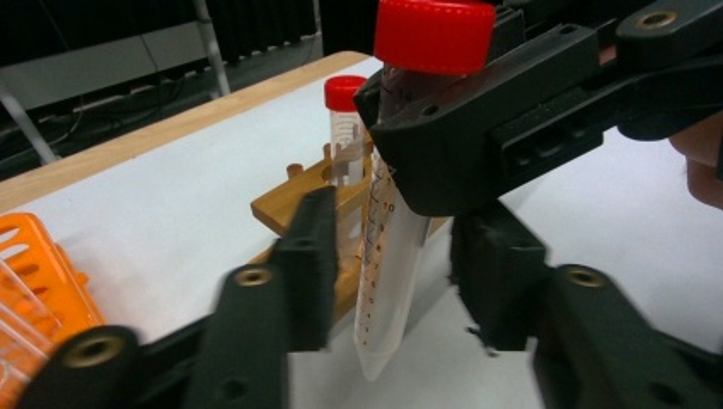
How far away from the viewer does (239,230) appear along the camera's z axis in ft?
0.925

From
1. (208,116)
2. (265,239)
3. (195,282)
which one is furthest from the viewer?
(208,116)

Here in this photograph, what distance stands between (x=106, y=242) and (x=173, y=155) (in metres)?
0.117

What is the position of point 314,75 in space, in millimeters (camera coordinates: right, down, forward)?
(-68, -193, 553)

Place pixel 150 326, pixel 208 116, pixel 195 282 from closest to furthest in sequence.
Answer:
1. pixel 150 326
2. pixel 195 282
3. pixel 208 116

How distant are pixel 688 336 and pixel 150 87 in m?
2.313

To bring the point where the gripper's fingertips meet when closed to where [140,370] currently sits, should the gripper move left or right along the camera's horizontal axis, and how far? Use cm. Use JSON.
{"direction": "left", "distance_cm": 4.4}

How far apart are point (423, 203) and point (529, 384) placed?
6.63 inches

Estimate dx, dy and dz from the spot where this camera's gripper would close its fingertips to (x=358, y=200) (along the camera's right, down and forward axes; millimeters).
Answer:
(-11, -9, 70)

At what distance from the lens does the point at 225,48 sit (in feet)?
6.987

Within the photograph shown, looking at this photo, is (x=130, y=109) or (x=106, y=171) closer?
(x=106, y=171)

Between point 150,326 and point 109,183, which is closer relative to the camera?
point 150,326

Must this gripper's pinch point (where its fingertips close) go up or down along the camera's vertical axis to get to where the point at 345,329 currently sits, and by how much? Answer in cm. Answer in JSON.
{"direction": "down", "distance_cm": 6.7}

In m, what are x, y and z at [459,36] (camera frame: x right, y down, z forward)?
(0.017, -0.028, 0.062)

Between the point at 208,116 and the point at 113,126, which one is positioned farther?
the point at 113,126

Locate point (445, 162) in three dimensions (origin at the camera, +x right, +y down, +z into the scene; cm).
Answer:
(1.4, -0.7, 6.2)

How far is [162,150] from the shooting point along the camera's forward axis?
0.371 metres

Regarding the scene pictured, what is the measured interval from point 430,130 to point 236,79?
2.218m

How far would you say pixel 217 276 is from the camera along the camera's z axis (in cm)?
24.9

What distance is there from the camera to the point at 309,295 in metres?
0.075

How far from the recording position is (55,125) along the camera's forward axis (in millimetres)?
1679

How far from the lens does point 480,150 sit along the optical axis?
0.203 ft

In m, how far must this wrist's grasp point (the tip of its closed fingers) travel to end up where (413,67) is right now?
0.054

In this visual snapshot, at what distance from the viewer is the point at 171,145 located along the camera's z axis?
379 mm

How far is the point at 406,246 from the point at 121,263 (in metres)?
0.249

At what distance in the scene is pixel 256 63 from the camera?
222.2 centimetres
